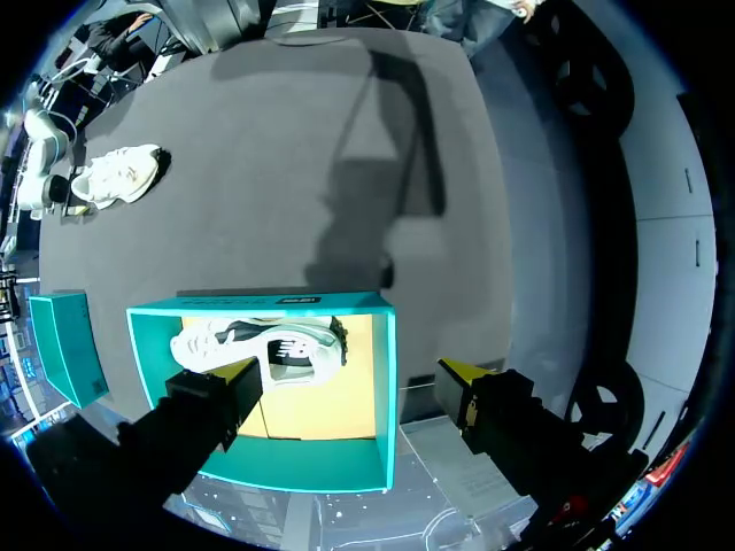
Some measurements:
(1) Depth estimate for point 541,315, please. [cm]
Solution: About 94.4 cm.
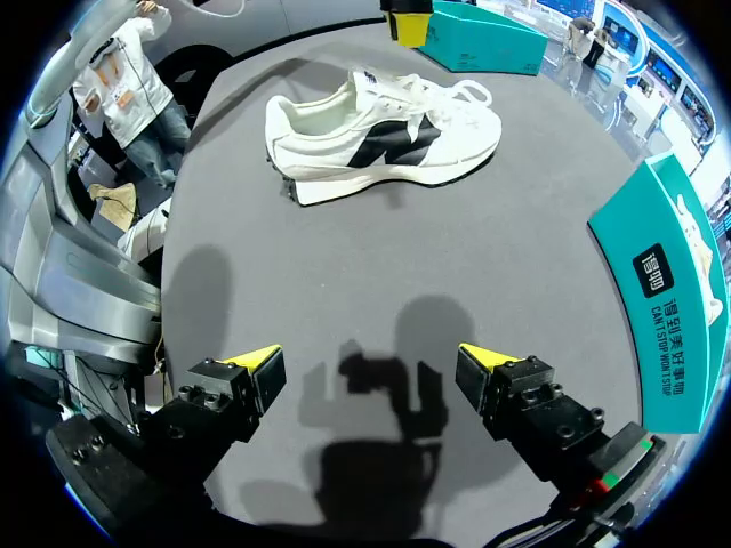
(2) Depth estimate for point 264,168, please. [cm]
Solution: About 31.5 cm.
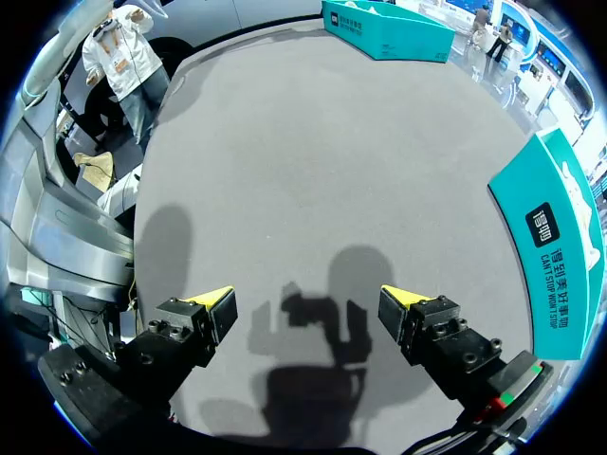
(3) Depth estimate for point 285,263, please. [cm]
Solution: About 22.7 cm.
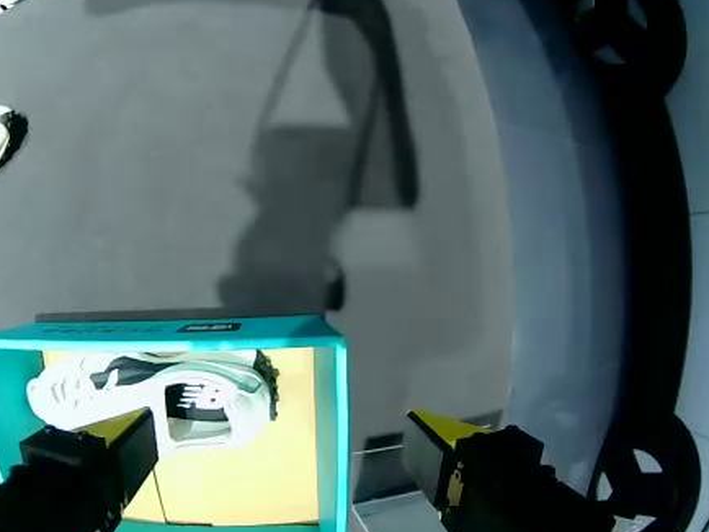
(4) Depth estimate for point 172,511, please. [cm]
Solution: About 32.1 cm.
